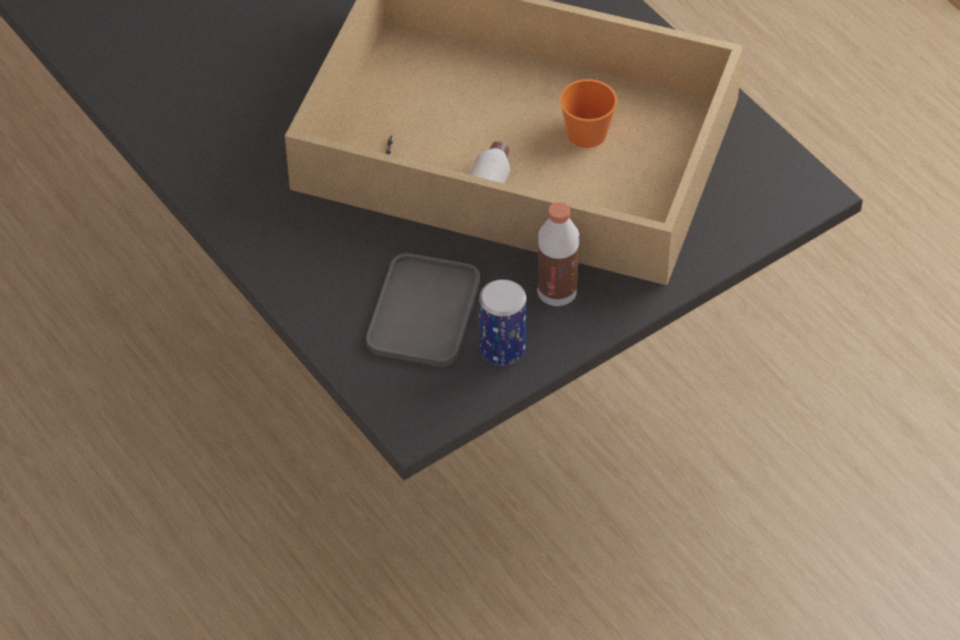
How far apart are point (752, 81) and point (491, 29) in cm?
96.6

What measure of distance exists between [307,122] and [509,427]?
77.2 centimetres

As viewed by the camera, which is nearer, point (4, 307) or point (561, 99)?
point (561, 99)

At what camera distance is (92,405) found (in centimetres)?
442.7

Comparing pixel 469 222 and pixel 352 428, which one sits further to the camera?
pixel 352 428

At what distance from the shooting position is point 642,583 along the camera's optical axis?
4.19m

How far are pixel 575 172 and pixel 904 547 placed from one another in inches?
34.25

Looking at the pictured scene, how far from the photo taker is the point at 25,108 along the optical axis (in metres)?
4.87

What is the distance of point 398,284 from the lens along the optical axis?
380.0 centimetres

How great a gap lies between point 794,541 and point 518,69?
0.91m

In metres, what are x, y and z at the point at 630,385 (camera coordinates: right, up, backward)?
(0.261, -0.114, -4.447)

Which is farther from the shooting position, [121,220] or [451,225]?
[121,220]

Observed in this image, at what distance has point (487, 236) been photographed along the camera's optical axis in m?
3.85

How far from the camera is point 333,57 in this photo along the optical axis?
3.93 meters

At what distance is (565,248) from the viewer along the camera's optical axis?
144.83 inches

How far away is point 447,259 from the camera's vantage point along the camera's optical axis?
3834mm

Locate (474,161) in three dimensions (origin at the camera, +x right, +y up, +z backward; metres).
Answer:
(-0.008, 0.241, -3.900)

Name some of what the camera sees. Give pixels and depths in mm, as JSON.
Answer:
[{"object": "tray", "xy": [423, 309], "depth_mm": 3770}, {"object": "bottle", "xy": [558, 257], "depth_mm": 3691}]
